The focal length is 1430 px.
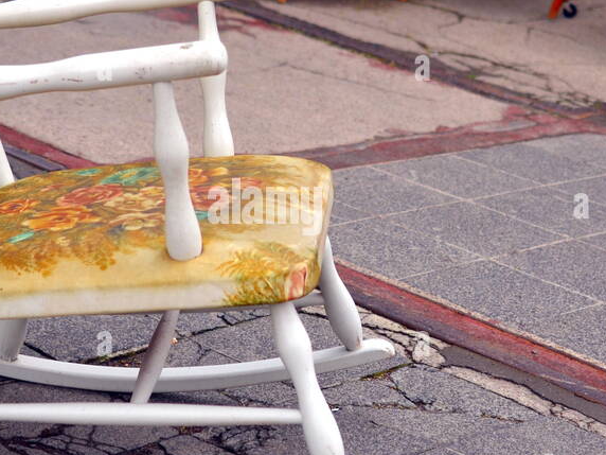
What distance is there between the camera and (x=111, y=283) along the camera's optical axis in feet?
6.87

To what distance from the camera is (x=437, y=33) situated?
5650mm

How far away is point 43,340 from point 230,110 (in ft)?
5.45

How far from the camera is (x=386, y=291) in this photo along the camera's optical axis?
3.27m

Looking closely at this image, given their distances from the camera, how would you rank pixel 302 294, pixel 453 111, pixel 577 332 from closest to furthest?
pixel 302 294 < pixel 577 332 < pixel 453 111

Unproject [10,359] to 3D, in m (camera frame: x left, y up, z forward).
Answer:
(0.55, -0.25, 2.69)

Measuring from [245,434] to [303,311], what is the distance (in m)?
0.57

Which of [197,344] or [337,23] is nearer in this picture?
[197,344]

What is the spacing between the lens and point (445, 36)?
5619 mm

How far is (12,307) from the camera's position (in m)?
2.11

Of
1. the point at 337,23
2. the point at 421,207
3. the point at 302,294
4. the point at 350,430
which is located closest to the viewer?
the point at 302,294

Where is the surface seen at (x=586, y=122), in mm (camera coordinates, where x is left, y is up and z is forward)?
(-942, 349, 4797)

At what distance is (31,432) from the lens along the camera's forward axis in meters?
2.55

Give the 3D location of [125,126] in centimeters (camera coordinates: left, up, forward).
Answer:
(53, 30, 423)

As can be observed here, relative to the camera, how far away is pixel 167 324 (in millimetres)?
2521

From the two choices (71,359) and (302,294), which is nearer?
(302,294)

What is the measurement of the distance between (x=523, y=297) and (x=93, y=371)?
1.10 meters

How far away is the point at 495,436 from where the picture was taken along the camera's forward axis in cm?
265

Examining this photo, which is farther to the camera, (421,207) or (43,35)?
(43,35)

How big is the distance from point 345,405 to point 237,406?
281 mm

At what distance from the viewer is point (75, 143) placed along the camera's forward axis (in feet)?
13.3

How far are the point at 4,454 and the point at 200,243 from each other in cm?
62

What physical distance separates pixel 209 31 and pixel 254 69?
2.42 metres
